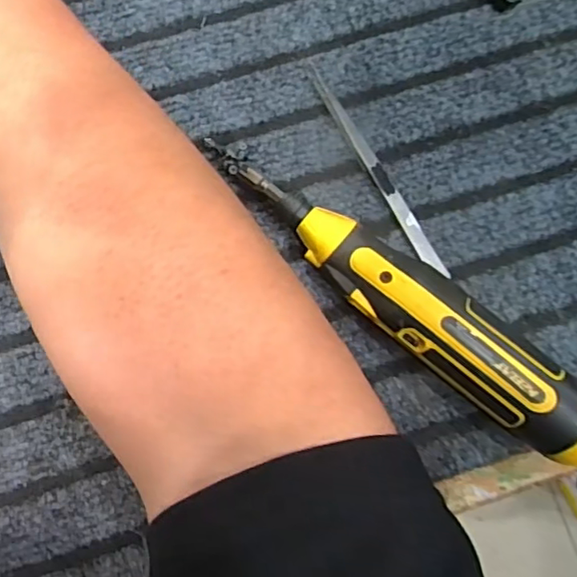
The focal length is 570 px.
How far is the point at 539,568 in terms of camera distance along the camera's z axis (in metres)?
1.180

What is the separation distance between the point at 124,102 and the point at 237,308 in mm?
88

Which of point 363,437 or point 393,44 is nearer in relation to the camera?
point 363,437

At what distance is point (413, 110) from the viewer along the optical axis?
332mm

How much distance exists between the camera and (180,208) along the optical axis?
19.6cm

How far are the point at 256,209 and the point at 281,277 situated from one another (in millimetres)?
105

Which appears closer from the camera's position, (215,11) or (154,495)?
(154,495)

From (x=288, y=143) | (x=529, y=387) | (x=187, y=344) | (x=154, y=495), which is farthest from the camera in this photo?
(x=288, y=143)

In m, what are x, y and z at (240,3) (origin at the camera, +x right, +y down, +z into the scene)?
(-0.029, -0.160, 0.318)

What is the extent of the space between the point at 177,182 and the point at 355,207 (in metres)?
0.137

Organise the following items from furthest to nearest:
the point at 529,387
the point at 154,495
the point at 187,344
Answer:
the point at 529,387, the point at 154,495, the point at 187,344

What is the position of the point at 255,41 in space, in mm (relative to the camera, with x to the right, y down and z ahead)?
(-20, -138, 317)

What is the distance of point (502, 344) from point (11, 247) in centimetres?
21.6

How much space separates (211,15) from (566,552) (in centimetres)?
116.2

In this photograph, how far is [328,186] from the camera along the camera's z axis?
31.5 centimetres

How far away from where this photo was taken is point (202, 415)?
19.6 cm

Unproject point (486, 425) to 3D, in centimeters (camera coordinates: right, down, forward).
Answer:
(9.2, 6.7, 31.6)

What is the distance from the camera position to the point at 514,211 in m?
0.337

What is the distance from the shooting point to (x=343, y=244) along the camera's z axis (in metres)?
0.284

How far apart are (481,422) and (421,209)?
0.365ft

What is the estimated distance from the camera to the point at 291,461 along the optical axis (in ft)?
0.647

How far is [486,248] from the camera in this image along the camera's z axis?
0.328 m
